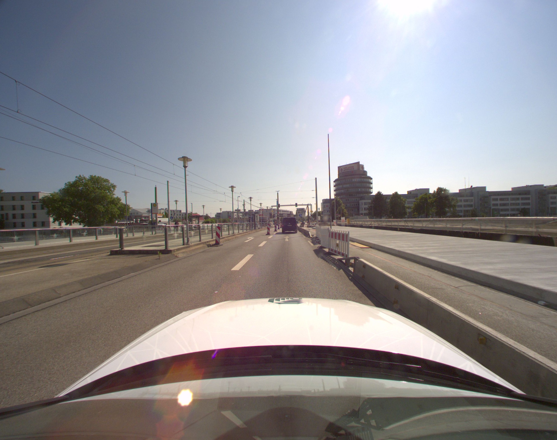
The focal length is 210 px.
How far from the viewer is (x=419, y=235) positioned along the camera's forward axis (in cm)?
1417

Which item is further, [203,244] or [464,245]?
[203,244]

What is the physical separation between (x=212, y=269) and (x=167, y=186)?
39.3 metres

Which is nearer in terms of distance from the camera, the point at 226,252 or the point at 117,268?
the point at 117,268

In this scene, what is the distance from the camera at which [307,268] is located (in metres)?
6.39

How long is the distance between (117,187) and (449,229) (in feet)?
311

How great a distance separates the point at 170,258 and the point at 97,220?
83374mm

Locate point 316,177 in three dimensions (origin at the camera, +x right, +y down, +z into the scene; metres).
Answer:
(6.74, -7.95, 41.16)

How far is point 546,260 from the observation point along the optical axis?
5839 millimetres

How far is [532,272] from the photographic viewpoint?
4.78 metres

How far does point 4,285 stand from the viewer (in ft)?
15.5

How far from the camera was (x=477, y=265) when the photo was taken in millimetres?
5606

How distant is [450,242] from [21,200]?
376ft

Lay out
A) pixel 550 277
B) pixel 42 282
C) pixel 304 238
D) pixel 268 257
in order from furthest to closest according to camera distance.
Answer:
1. pixel 304 238
2. pixel 268 257
3. pixel 42 282
4. pixel 550 277

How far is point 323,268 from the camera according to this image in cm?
639

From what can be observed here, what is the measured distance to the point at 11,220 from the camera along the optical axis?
70508mm

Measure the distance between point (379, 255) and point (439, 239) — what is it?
495 cm

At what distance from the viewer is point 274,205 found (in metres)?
56.8

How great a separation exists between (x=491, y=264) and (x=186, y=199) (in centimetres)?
1200

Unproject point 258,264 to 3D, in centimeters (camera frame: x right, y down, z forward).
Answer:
(-82, 156, 720)

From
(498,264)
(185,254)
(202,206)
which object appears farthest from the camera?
(202,206)

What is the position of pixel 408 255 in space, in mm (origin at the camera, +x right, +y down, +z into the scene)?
(4901, 1410, 8122)

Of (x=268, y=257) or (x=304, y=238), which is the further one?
(x=304, y=238)
